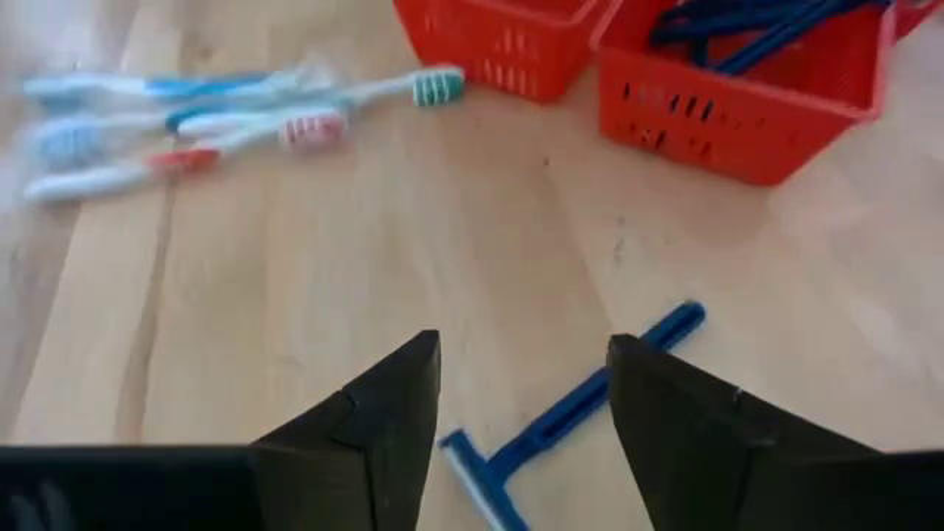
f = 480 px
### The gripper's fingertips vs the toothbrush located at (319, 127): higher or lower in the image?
lower

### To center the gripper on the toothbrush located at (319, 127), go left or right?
left

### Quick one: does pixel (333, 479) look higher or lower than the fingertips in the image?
lower

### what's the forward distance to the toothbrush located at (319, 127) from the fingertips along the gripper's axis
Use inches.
6.6

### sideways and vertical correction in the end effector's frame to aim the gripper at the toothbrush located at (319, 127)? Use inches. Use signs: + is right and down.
[-3.7, -1.4]

